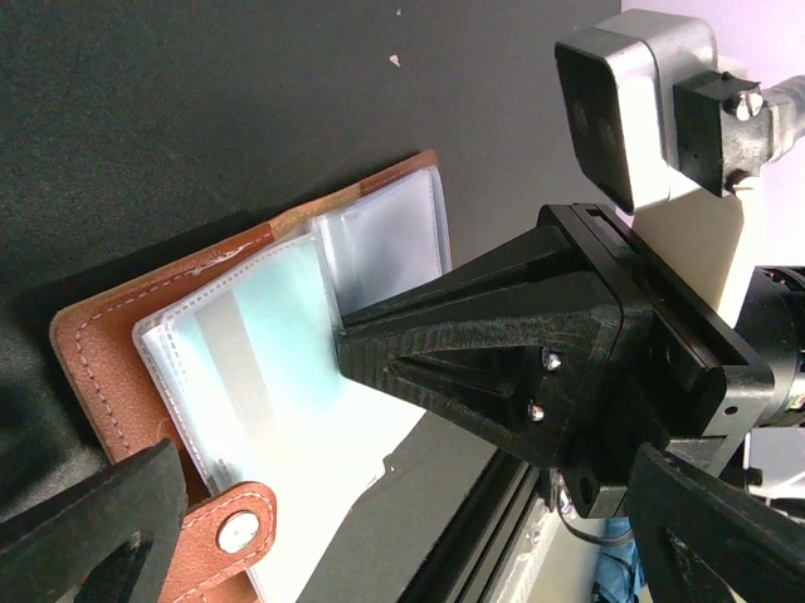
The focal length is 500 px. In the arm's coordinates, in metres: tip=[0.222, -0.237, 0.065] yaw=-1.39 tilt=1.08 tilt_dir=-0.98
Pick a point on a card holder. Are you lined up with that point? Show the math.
Card holder: at (91, 332)
Going straight down, the gripper lands at: (237, 430)
Error right in the picture ~ -0.031 m
Error up in the picture ~ 0.027 m
Picture right, in the arm's axes = (cos(yaw), sin(yaw)) = (cos(-1.39), sin(-1.39)) = (0.180, -0.984)
Picture up, in the arm's axes = (-sin(yaw), cos(yaw)) = (0.984, 0.180)
Move = error right * picture right + error up * picture up = -0.031 * (0.180, -0.984) + 0.027 * (0.984, 0.180) = (0.021, 0.035) m
Goal = tip + move = (0.222, -0.237) + (0.021, 0.035) = (0.243, -0.202) m
Distance to move = sqrt(0.021**2 + 0.035**2) = 0.041 m
Lined up (within 0.02 m)? 0.041 >= 0.02, so no
